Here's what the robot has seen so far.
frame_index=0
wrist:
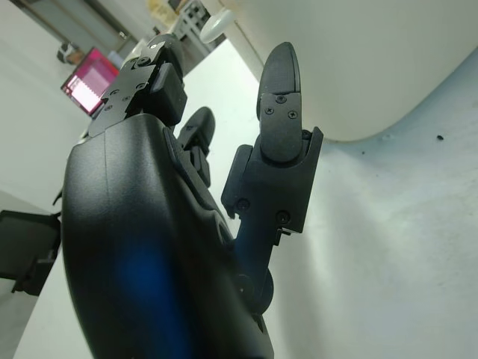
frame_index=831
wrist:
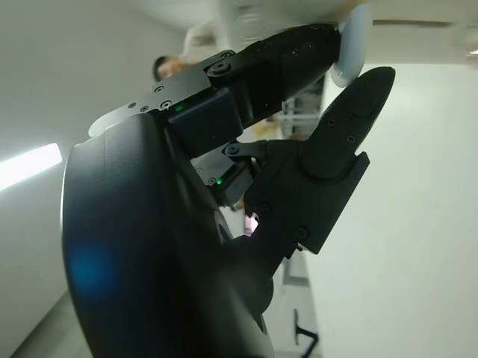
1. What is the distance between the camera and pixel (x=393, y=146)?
231 millimetres or so.
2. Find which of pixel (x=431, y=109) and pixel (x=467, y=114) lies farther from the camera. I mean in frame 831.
Pixel (x=431, y=109) is the more distant one.
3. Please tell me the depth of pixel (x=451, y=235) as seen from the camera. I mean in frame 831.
About 157 millimetres.
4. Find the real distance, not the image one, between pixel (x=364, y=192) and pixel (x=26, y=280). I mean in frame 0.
Best guess: 1494 millimetres.
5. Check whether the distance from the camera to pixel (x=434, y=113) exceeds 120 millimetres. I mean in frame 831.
Yes.
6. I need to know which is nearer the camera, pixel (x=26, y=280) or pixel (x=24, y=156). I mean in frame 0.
Pixel (x=26, y=280) is closer to the camera.
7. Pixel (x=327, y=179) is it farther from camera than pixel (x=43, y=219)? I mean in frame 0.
No.
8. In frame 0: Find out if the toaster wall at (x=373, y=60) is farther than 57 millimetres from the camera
Yes.
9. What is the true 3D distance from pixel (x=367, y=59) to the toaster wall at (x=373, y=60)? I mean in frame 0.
Just about 4 millimetres.
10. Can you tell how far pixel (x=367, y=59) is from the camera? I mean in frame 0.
Close to 131 millimetres.
